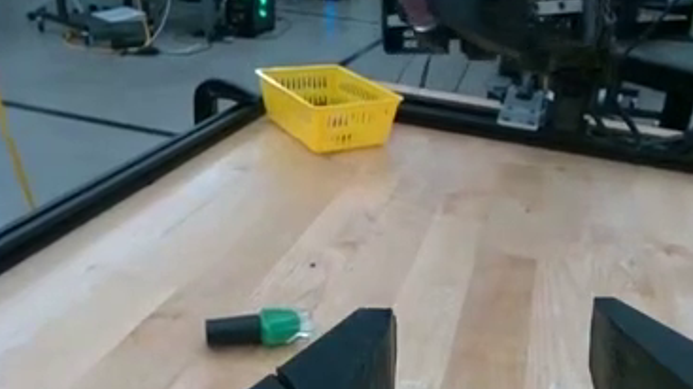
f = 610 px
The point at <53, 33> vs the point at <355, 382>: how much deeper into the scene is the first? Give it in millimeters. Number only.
4483
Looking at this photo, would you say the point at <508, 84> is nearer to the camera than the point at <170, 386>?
no
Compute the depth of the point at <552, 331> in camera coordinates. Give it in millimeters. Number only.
396
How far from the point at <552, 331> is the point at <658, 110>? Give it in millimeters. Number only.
804
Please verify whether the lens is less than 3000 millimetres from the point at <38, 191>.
yes
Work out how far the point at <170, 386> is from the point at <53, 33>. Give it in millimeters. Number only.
4776
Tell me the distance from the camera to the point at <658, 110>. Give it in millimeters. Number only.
1036
